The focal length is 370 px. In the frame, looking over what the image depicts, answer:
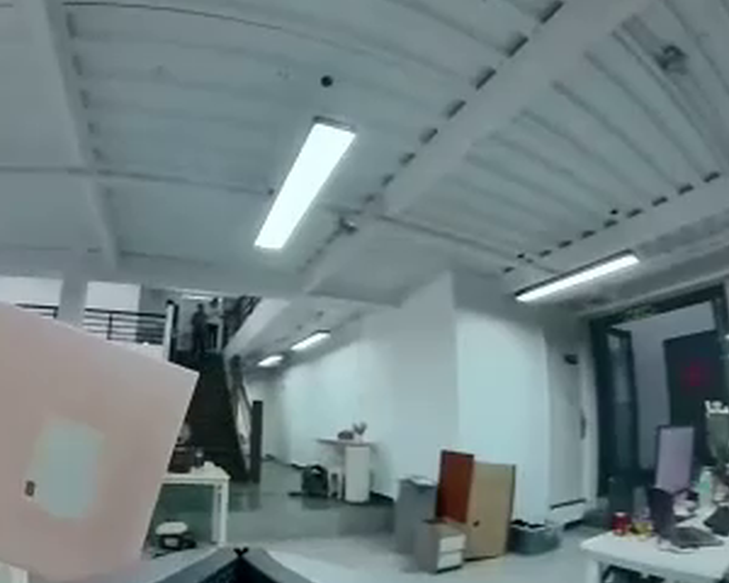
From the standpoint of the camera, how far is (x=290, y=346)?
5.702m

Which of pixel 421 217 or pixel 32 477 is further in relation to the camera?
pixel 421 217

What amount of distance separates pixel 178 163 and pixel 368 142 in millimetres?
1240

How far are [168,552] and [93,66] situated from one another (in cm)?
359.1

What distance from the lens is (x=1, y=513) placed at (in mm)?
175

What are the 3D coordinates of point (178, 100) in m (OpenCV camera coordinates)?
(-0.938, -1.103, 1.814)

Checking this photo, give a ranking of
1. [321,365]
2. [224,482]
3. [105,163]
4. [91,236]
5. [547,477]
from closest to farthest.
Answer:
[105,163], [224,482], [91,236], [547,477], [321,365]

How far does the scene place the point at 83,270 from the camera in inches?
121.60

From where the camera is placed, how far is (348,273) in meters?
4.203

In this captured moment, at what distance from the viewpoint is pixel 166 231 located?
3101mm

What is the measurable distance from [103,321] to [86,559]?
284.55 inches

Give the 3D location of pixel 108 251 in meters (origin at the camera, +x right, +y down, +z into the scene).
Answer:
(-2.308, -0.475, 2.899)

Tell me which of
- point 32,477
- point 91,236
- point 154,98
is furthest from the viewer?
point 91,236

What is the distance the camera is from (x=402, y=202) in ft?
8.641

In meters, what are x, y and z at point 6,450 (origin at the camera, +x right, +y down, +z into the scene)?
(-0.298, 0.126, 0.194)

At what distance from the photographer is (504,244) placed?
3.698m

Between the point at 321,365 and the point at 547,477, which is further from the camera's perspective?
the point at 321,365

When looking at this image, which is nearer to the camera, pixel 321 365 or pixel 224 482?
pixel 224 482

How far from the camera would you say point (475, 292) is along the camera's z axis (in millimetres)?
4104

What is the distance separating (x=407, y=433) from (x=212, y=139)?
3537 mm

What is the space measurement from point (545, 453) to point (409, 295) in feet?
7.867

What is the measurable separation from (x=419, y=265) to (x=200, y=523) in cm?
350.4

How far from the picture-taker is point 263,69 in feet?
5.728
